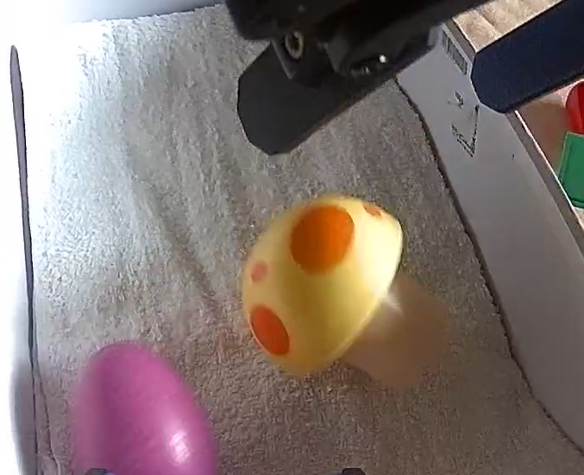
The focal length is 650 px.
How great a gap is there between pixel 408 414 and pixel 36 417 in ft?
0.48

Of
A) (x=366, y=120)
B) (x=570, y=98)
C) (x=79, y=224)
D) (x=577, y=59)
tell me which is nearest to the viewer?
(x=577, y=59)

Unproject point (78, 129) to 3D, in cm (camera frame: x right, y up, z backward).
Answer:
(-10.8, 5.8, -31.6)

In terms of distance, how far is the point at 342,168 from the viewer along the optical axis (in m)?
0.30

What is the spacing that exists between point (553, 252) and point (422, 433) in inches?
3.39

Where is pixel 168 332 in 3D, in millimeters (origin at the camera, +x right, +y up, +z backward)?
(-51, -39, -261)

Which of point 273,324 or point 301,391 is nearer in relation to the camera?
point 273,324

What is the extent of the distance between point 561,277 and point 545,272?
0.01 m

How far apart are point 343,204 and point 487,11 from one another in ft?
1.01

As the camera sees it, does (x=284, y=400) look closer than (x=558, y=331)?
No

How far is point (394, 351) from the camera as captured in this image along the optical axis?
245 millimetres

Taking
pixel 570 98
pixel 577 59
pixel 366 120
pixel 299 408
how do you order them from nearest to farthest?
1. pixel 577 59
2. pixel 299 408
3. pixel 366 120
4. pixel 570 98

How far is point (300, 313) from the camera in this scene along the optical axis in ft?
0.71

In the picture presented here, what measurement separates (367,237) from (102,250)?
0.13 metres

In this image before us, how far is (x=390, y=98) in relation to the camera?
0.33m

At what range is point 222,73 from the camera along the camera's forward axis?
342 mm

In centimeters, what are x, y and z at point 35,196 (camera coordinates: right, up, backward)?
(-12.1, 2.2, -29.1)

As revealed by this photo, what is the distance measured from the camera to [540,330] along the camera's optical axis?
235 mm

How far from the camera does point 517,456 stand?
0.755 feet

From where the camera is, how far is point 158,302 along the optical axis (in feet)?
0.88

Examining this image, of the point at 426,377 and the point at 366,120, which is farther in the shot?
the point at 366,120

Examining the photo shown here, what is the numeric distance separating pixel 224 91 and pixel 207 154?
0.04 m

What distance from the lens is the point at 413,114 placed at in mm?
321
